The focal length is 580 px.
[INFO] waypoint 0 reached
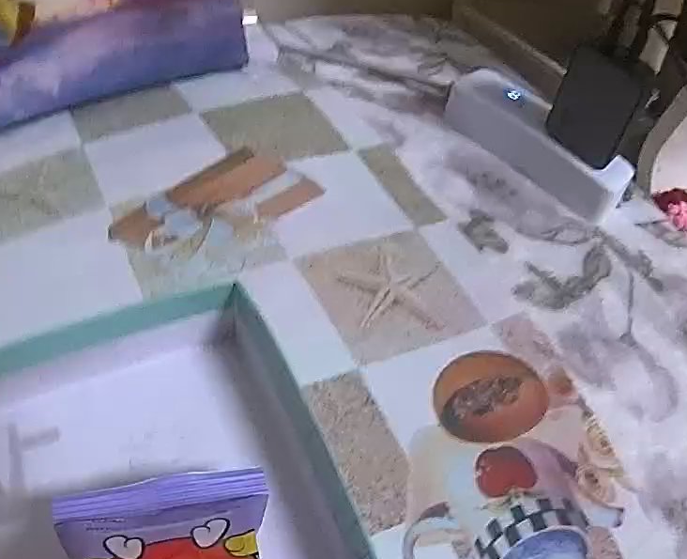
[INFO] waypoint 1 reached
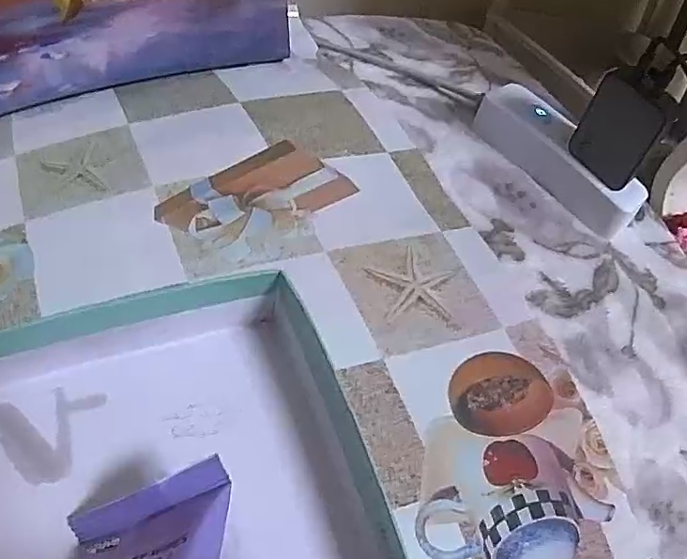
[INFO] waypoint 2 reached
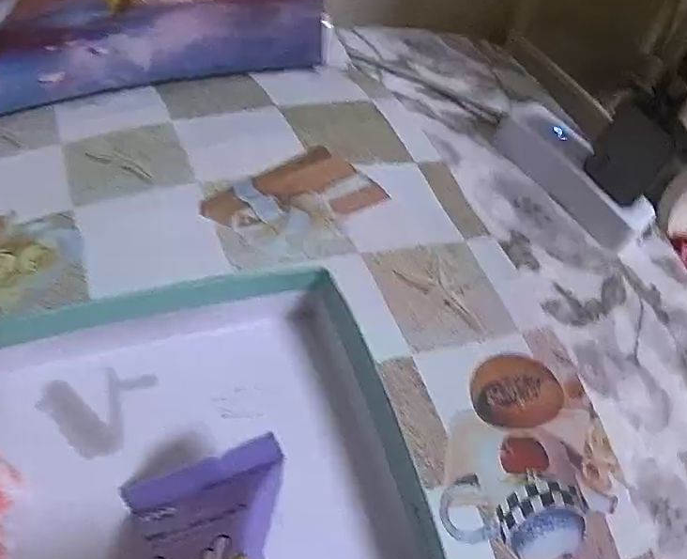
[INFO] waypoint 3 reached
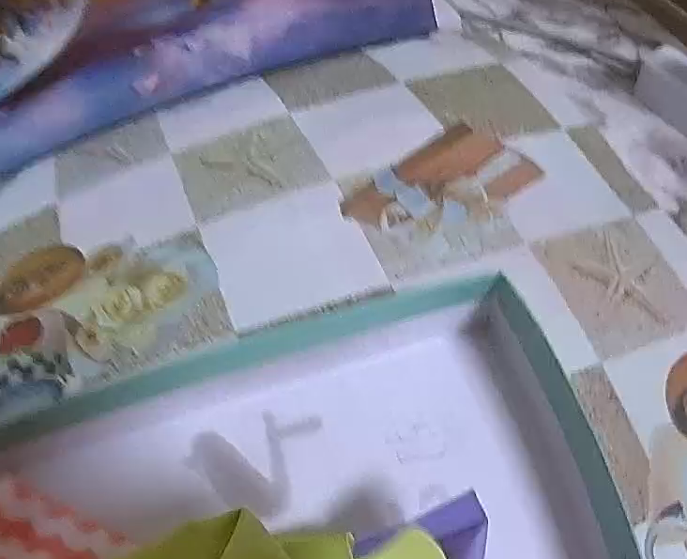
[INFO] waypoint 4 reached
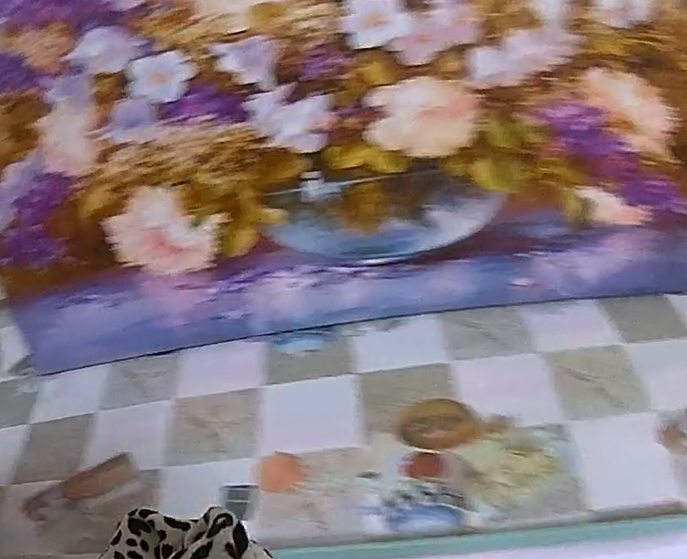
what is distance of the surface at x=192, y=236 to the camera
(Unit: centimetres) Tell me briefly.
That's 41.3 centimeters.
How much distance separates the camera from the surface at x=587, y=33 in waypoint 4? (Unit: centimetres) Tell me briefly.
I'd estimate 36.3 centimeters.
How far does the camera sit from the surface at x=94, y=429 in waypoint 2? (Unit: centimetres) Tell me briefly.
It's 20.3 centimeters away.
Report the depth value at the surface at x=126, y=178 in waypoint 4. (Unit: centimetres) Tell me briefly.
Looks like 39.5 centimeters.
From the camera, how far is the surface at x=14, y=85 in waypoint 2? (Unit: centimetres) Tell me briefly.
31.6 centimeters.
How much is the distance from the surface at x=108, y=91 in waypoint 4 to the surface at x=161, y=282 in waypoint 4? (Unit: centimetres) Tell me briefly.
Looks like 15.2 centimeters.
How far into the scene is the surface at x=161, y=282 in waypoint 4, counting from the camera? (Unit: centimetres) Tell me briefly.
42.4 centimeters.
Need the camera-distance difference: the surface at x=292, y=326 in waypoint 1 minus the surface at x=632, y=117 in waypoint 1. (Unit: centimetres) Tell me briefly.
-7.2 centimeters.
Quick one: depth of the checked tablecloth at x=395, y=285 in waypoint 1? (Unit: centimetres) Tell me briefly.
Around 27.0 centimeters.
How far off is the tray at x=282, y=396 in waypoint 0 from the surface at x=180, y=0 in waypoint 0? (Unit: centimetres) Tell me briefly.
Looks like 27.1 centimeters.
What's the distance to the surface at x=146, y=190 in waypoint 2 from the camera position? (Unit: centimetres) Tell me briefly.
The surface at x=146, y=190 in waypoint 2 sits about 29.2 centimeters away.
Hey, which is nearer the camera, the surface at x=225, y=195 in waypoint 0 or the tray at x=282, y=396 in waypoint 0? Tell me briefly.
The tray at x=282, y=396 in waypoint 0 is closer.
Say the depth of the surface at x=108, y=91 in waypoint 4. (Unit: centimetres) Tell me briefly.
The depth is 37.2 centimeters.
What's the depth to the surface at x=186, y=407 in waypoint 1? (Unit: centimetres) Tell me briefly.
20.7 centimeters, roughly.
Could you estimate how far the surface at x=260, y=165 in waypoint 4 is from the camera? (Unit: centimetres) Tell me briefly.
Estimated at 39.7 centimeters.
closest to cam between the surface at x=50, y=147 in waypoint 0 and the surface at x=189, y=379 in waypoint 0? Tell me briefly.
The surface at x=189, y=379 in waypoint 0 is the nearer one.
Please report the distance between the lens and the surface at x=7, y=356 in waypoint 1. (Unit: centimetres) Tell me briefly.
The depth is 19.0 centimeters.
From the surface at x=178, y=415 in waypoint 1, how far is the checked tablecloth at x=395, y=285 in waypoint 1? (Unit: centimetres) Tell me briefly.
11.8 centimeters or so.
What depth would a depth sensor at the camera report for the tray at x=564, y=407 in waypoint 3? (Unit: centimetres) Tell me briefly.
I'd estimate 17.7 centimeters.
